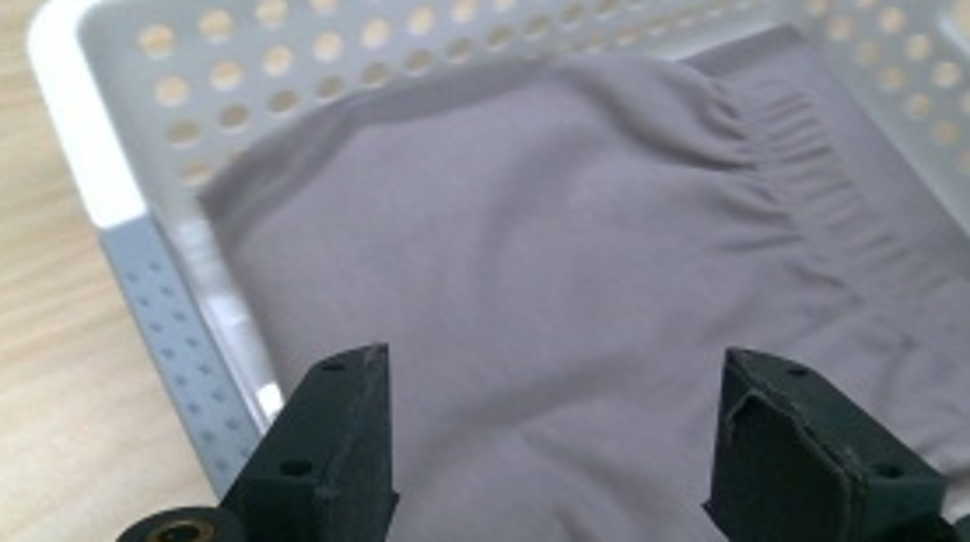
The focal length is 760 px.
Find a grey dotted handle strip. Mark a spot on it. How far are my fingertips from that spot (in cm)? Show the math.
Where the fingertips would meet: pixel (558, 421), depth ≈ 11.4 cm
Grey dotted handle strip: pixel (166, 312), depth ≈ 13.8 cm
Ahead = object depth - fingertip depth = 13.8 - 11.4 = 2.4 cm
Right of the fingertips ≈ -6.9 cm
Down from the fingertips ≈ -1.8 cm
Total distance = √(ahead² + right² + down²) = √(2.4² + (-6.9)² + (-1.8)²) = 7.5 cm
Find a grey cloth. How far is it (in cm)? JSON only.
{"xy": [572, 222], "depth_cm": 24.6}
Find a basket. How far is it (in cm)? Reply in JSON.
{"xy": [190, 50], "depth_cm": 19.0}
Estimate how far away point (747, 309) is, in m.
0.25
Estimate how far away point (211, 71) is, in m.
0.20
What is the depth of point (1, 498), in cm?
19.9
